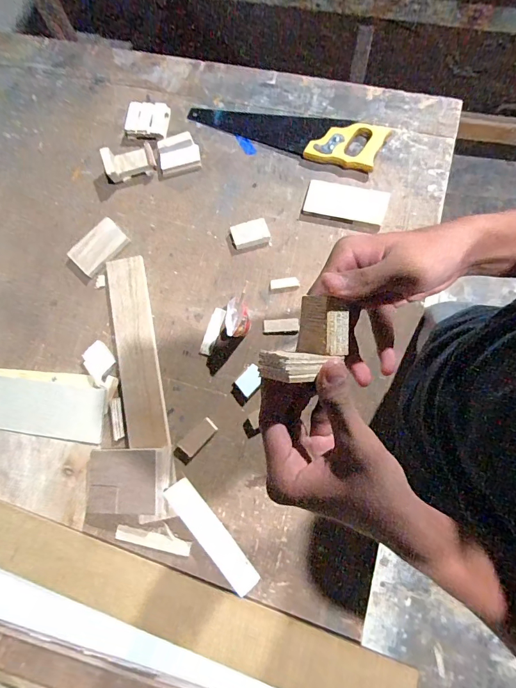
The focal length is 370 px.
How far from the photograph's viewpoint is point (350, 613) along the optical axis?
1.921 feet

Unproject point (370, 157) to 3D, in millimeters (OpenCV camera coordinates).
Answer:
(215, -357, 711)

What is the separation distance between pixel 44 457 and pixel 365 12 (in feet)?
4.658

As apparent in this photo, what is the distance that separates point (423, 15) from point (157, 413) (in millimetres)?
1283

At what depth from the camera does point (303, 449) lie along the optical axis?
0.292m

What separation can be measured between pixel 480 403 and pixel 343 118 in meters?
0.622

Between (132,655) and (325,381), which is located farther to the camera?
(132,655)

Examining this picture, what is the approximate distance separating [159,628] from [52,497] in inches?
10.94

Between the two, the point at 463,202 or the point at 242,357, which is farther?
the point at 463,202

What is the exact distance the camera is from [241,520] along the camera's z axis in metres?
0.628

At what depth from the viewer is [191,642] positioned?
1.872 ft

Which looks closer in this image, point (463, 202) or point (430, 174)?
point (430, 174)

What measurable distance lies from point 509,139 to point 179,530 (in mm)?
1735

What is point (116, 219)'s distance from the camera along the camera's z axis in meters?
0.761

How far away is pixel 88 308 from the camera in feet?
2.395

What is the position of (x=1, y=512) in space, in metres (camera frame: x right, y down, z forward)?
(-0.442, 0.291, 0.642)

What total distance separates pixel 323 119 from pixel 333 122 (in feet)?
0.067

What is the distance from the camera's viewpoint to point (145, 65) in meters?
0.837

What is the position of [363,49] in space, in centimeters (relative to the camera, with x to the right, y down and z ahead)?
(35.2, -97.9, 123.6)

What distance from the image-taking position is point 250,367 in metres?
0.664

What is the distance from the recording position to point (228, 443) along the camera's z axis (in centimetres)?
65.6

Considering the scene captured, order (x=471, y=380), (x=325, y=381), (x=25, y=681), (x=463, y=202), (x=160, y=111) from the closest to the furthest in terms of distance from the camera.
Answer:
(x=325, y=381)
(x=471, y=380)
(x=25, y=681)
(x=160, y=111)
(x=463, y=202)

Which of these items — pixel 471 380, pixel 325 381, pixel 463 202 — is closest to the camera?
pixel 325 381
